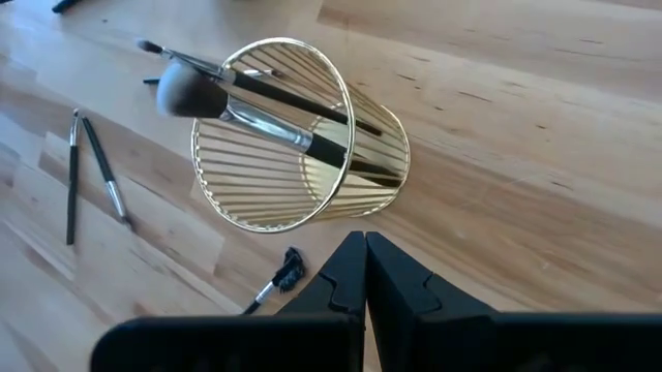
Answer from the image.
depth of the grey tuft at (x=190, y=91)
Give it in cm. Digits only.
Answer:
13
depth of point (x=401, y=301)
Give it in cm. Digits only.
Answer:
7
depth of point (x=420, y=123)
Give it in cm. Digits only.
Answer:
21
depth of point (x=593, y=112)
Give it in cm. Digits only.
Answer:
17
